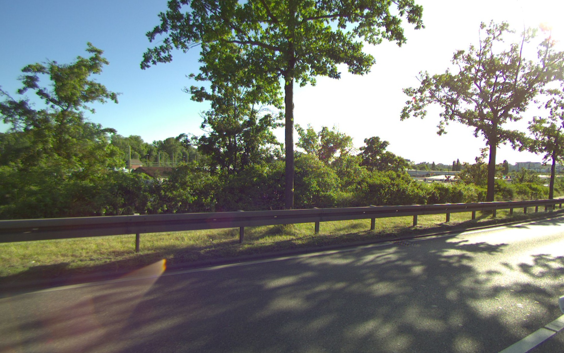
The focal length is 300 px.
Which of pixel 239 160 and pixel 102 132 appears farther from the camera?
pixel 102 132

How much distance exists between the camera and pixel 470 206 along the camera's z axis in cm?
1068

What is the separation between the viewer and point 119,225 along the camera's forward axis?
489cm

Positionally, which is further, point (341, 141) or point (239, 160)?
point (341, 141)

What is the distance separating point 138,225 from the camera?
501 centimetres

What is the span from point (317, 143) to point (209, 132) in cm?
555

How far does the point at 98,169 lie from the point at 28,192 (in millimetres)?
4789

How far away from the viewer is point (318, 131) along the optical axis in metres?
16.3

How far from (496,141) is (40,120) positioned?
19737 mm

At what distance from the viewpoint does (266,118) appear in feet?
41.6

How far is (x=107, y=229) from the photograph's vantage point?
187 inches

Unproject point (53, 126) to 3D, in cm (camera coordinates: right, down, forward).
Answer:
(-1059, -224, 1392)

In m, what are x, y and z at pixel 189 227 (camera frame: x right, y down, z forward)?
(-1.67, 0.89, 5.37)

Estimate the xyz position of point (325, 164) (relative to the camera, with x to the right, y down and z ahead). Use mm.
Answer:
(2259, -576, 15448)

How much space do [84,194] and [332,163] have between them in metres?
10.6

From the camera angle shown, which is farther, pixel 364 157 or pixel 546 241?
pixel 364 157

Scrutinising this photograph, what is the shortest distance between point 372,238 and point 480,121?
967 centimetres

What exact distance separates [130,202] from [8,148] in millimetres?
8946

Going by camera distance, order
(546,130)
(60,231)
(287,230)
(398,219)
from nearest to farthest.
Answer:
1. (60,231)
2. (287,230)
3. (398,219)
4. (546,130)

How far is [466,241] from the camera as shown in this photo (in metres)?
7.47

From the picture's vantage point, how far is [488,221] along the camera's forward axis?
35.7 ft

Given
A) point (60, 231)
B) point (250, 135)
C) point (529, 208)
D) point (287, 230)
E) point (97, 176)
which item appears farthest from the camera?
point (529, 208)

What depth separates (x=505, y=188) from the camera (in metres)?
25.2
